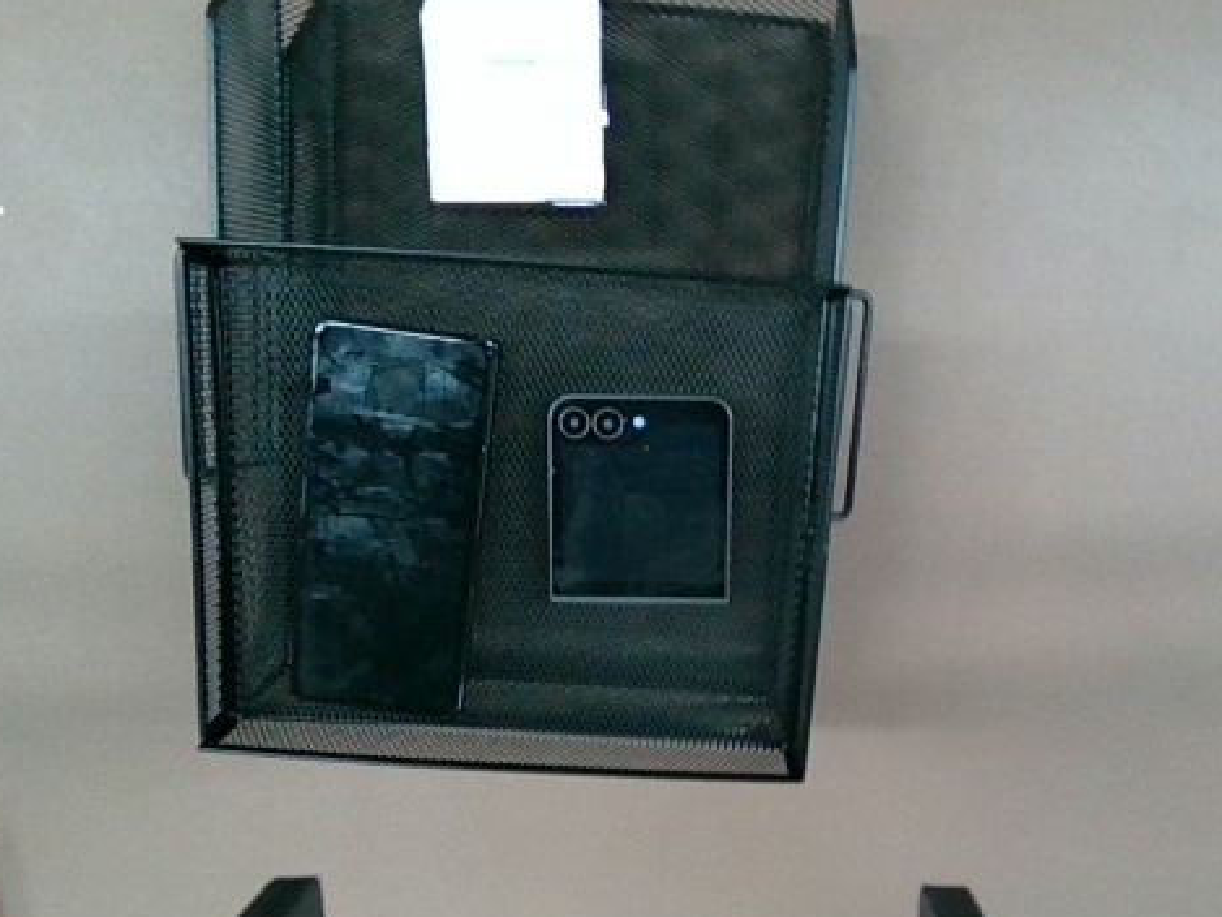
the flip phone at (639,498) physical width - 3 inches.
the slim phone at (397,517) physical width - 3 inches.
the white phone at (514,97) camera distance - 17 inches.
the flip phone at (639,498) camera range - 15 inches.
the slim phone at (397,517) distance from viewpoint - 16 inches.
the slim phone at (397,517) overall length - 6 inches.
